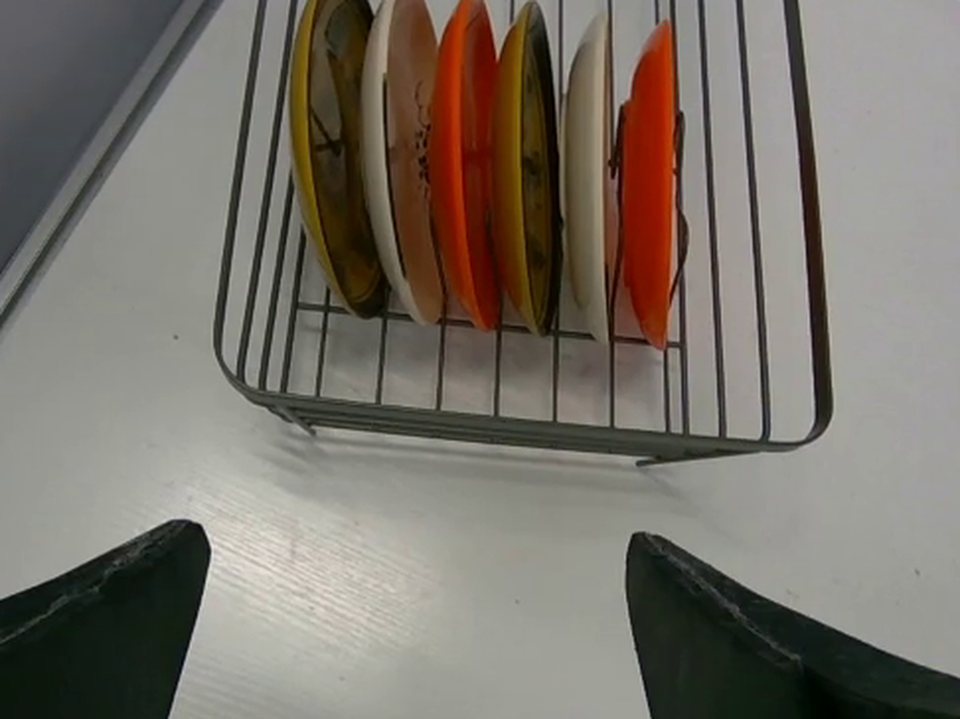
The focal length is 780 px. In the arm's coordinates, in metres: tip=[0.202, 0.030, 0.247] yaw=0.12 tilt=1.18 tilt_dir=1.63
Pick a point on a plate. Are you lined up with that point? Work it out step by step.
Plate: at (326, 78)
Going straight down, the gripper lands at: (357, 635)
Error right in the image ≈ -0.026 m
Error up in the image ≈ 0.204 m
Image right, in the arm's axes = (cos(yaw), sin(yaw)) = (cos(0.12), sin(0.12)) = (0.993, 0.120)
Image up, in the arm's axes = (-sin(yaw), cos(yaw)) = (-0.120, 0.993)
Move = error right * image right + error up * image up = -0.026 * (0.993, 0.120) + 0.204 * (-0.120, 0.993) = (-0.050, 0.199) m
Target = tip + move = (0.202, 0.030) + (-0.050, 0.199) = (0.152, 0.229) m
Length of the move = sqrt((-0.050)^2 + 0.199^2) = 0.205 m
Lined up (within 0.02 m)? 0.205 >= 0.02, so no
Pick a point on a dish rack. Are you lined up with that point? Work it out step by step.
Dish rack: at (739, 384)
Going straight down, the gripper lands at: (357, 635)
Error right in the image ≈ 0.209 m
Error up in the image ≈ 0.141 m
Image right, in the arm's axes = (cos(yaw), sin(yaw)) = (cos(0.12), sin(0.12)) = (0.993, 0.120)
Image up, in the arm's axes = (-sin(yaw), cos(yaw)) = (-0.120, 0.993)
Move = error right * image right + error up * image up = 0.209 * (0.993, 0.120) + 0.141 * (-0.120, 0.993) = (0.191, 0.165) m
Target = tip + move = (0.202, 0.030) + (0.191, 0.165) = (0.393, 0.195) m
Length of the move = sqrt(0.191^2 + 0.165^2) = 0.252 m
Lined up (within 0.02 m)? 0.252 >= 0.02, so no
